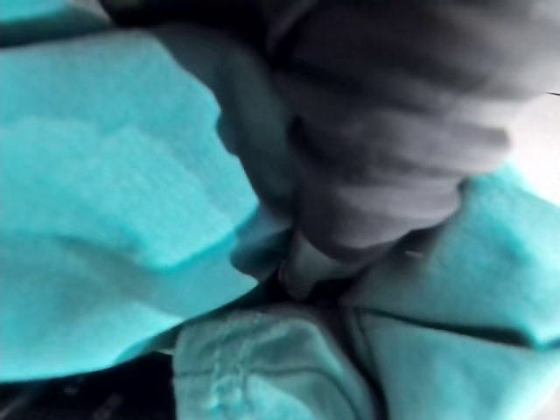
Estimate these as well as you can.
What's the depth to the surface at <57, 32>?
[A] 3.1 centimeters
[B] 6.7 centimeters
[B]
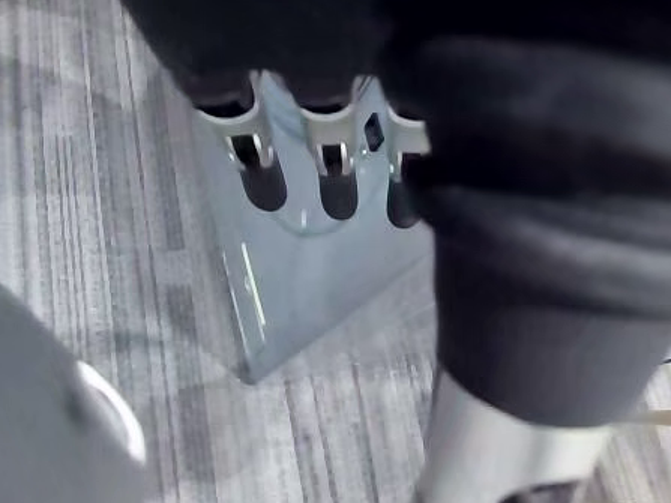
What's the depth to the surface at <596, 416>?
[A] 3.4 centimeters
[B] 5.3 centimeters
[B]
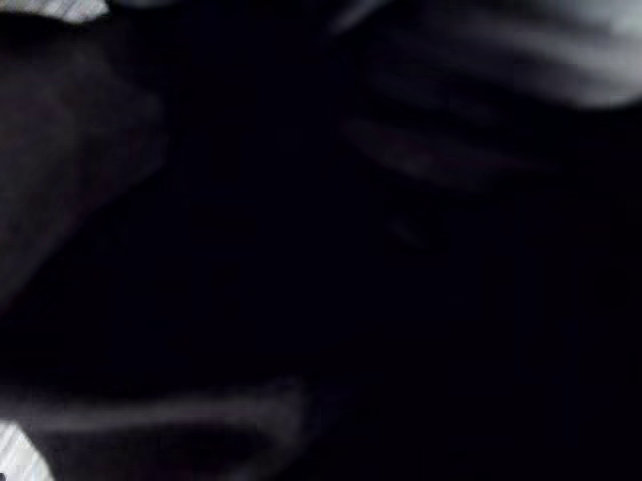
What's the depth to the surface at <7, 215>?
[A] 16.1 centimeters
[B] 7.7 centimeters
[B]
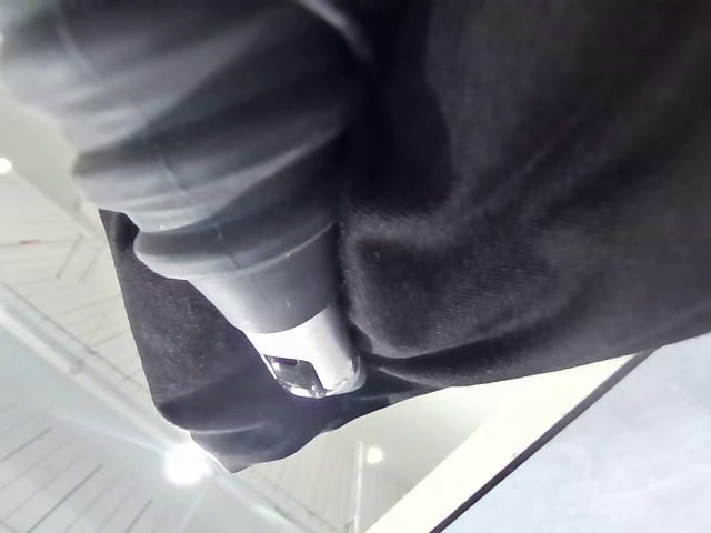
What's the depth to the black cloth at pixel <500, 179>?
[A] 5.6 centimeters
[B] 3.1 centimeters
[A]
